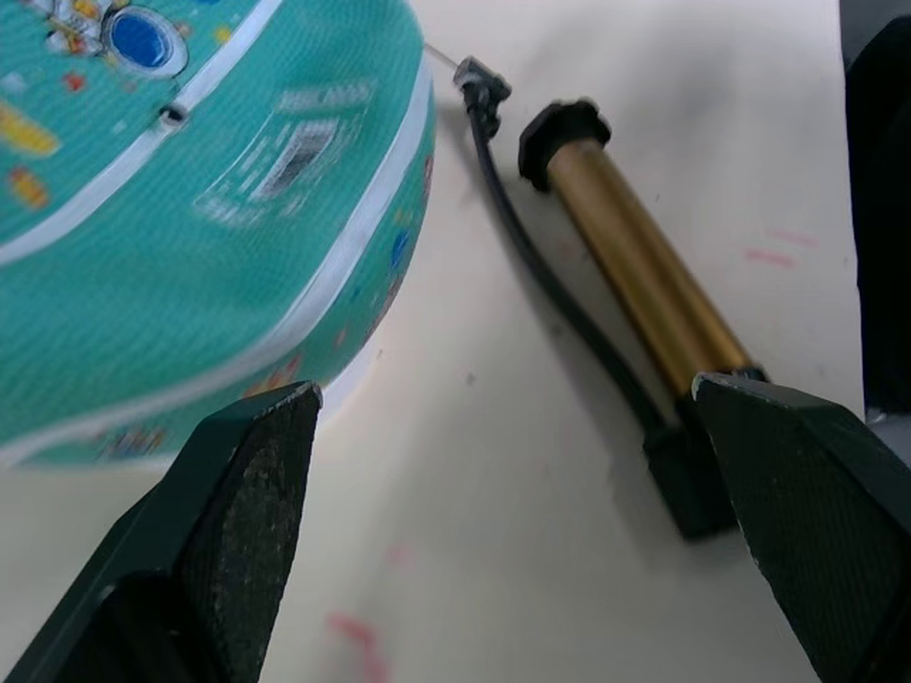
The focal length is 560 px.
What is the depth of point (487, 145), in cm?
27.1
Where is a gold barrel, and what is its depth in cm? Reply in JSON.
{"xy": [681, 327], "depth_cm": 19.6}
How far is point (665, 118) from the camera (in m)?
0.309
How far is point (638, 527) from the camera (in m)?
0.164
